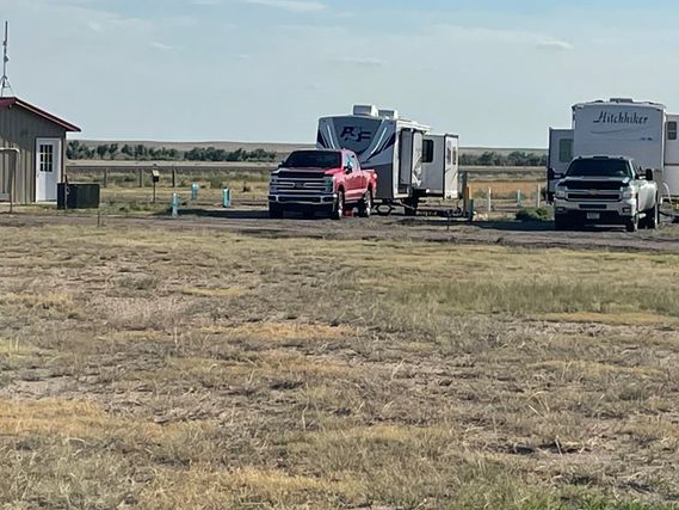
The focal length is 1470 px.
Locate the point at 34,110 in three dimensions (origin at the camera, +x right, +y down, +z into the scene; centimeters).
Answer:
(-888, -420, 4284)

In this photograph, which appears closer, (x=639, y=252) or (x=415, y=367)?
(x=415, y=367)

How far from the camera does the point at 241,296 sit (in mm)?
18396

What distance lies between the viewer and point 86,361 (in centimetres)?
1293

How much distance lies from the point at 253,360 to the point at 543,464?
4510mm

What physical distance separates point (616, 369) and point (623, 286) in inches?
290

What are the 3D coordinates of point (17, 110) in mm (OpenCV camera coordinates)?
(-9266, -4156, 42416)

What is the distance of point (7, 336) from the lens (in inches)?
569

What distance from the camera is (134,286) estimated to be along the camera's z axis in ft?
64.0

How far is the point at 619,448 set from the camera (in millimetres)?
9556

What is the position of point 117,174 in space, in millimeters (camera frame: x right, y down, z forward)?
(-12040, -4344, 80067)

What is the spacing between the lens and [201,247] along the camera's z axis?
26.3m

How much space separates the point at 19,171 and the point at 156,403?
32732 mm

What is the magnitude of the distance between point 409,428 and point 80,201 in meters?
32.1

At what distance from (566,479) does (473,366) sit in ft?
14.5

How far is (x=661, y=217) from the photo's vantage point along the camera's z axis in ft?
128

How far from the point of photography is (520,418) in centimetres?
1042

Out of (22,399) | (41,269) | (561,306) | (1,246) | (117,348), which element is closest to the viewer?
(22,399)

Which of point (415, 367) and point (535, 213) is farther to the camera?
point (535, 213)

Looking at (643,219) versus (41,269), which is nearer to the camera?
(41,269)

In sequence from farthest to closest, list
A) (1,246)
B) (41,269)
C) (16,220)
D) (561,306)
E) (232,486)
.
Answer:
(16,220) → (1,246) → (41,269) → (561,306) → (232,486)

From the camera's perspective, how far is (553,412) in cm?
1069

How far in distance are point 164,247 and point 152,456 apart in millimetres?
17382
